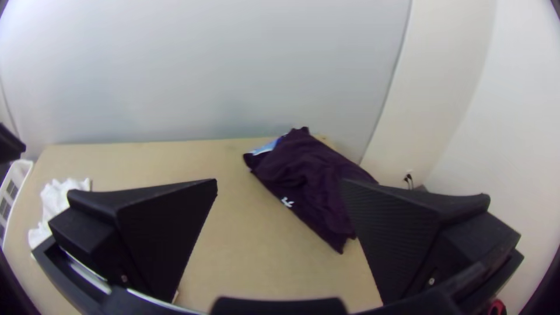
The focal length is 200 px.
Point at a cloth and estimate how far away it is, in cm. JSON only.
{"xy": [300, 168], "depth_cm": 37.6}
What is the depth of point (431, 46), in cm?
59.5
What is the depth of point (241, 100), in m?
0.589
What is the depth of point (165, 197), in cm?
6.1
